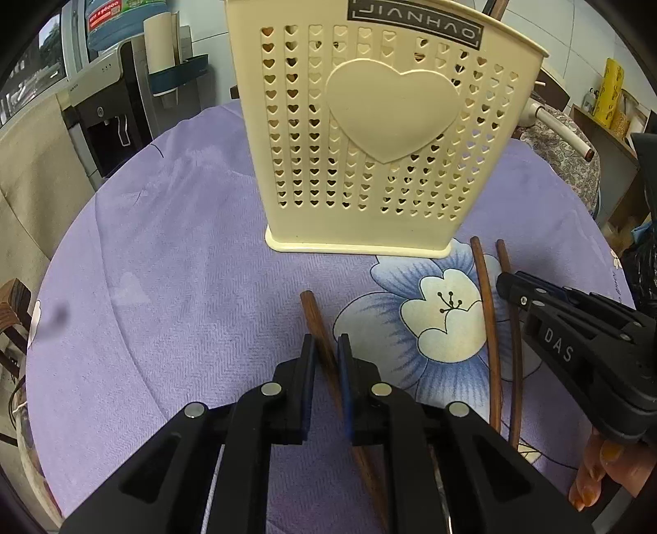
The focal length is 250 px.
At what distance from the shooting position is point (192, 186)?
205mm

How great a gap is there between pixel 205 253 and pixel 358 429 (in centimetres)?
14.8

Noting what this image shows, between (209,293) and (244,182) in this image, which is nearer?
(209,293)

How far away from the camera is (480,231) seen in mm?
183

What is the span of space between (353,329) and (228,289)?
0.08m

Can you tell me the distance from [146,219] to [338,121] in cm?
19.0

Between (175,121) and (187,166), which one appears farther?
(175,121)

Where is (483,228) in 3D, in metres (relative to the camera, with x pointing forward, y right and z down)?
(0.185, 0.135, -0.042)

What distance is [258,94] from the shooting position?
0.08 meters

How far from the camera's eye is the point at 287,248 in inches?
6.37

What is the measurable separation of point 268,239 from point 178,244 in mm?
73

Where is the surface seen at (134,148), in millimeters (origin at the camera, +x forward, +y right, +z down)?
(475, -538, -358)

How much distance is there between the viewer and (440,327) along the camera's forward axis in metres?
0.14

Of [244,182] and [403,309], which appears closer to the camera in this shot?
[403,309]

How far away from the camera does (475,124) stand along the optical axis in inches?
3.32

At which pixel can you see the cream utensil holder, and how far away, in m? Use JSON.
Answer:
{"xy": [370, 143], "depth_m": 0.100}

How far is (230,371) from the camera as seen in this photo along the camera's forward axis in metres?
0.12

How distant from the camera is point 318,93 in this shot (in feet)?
0.27
